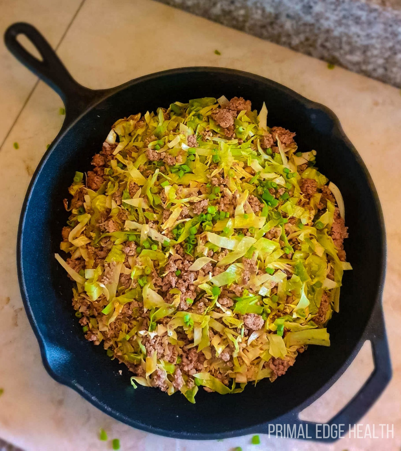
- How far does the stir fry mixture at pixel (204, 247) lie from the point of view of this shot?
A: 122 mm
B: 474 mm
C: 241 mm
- B: 474 mm
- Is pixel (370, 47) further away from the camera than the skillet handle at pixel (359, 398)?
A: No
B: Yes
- B: Yes
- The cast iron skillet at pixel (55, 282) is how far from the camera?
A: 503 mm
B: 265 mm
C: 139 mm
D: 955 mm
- A: 503 mm
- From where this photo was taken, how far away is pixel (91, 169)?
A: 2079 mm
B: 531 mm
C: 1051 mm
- B: 531 mm
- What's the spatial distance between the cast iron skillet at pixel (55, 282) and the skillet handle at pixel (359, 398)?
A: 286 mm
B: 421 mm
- A: 286 mm
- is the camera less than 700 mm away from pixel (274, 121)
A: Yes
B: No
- A: Yes
